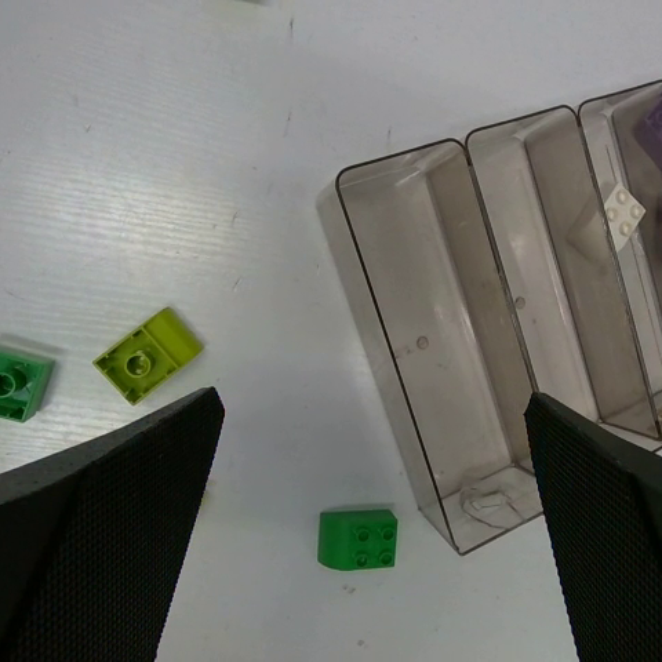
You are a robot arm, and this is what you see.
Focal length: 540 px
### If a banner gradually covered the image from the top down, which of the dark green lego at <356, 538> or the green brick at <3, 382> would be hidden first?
The green brick.

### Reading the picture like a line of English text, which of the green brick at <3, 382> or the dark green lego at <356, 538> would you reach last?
The dark green lego.

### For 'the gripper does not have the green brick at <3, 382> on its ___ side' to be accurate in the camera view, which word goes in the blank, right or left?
Right.

